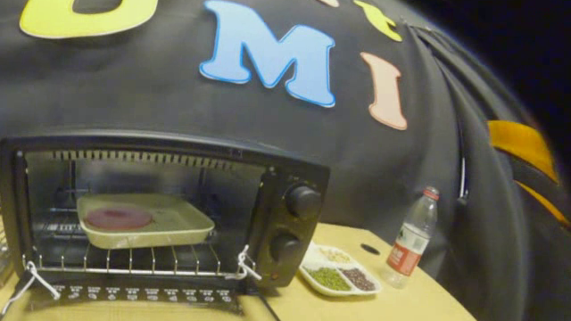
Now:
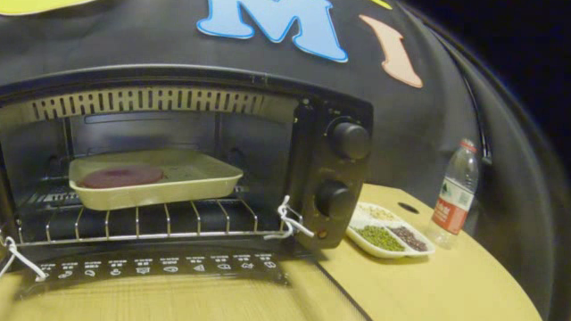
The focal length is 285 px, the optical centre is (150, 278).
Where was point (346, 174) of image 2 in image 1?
[298, 228]
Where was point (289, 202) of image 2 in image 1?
[248, 251]
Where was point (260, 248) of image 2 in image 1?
[221, 285]
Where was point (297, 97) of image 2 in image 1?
[265, 166]
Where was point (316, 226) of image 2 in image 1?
[269, 269]
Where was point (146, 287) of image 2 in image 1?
[132, 309]
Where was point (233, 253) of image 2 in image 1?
[200, 288]
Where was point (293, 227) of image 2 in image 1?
[246, 272]
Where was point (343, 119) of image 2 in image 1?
[300, 183]
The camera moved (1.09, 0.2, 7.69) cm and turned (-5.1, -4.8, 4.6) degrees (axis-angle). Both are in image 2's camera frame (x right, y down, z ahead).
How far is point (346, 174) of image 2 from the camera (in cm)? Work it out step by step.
In image 1: (298, 228)
Lens distortion: too large to triangulate
Estimated depth ≈ 19.9 cm
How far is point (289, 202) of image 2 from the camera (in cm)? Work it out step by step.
In image 1: (248, 251)
Lens distortion: too large to triangulate
Estimated depth ≈ 23.8 cm
